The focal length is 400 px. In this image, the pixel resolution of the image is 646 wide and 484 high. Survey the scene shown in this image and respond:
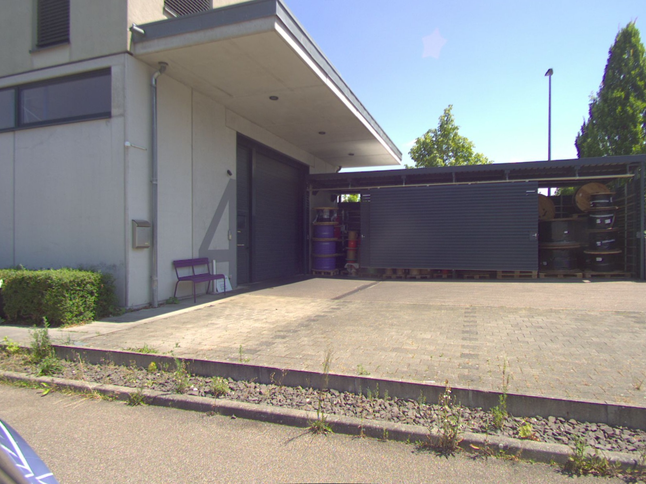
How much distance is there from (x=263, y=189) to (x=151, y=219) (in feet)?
18.2

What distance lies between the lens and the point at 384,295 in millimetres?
9454

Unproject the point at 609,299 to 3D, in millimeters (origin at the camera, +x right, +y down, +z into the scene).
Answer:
(5907, 1150, 8193)

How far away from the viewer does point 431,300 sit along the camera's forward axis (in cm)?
834

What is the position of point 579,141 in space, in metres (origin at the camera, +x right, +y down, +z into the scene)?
(10.92, -4.16, 16.93)

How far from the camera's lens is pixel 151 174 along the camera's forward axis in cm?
796

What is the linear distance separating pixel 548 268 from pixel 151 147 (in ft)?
39.2

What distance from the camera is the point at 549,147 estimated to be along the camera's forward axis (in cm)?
1737

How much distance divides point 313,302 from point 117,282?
3.75 m

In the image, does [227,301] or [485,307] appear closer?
[485,307]

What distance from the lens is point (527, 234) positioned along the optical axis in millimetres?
12356

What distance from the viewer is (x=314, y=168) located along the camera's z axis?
16219 millimetres

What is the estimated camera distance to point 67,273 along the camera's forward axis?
22.0 feet

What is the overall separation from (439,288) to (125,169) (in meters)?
8.04

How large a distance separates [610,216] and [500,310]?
25.1 ft

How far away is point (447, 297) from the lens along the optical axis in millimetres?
8909

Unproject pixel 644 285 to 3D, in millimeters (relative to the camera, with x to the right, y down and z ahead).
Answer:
(8225, 1083, 10140)

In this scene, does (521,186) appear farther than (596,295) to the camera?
Yes

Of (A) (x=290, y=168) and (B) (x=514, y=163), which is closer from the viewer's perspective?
(B) (x=514, y=163)

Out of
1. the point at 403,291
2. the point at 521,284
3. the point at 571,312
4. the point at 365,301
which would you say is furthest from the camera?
the point at 521,284

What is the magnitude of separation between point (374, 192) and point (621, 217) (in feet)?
26.8

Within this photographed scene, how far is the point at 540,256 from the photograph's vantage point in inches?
490

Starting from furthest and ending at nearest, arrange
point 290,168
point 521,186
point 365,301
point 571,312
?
point 290,168 → point 521,186 → point 365,301 → point 571,312
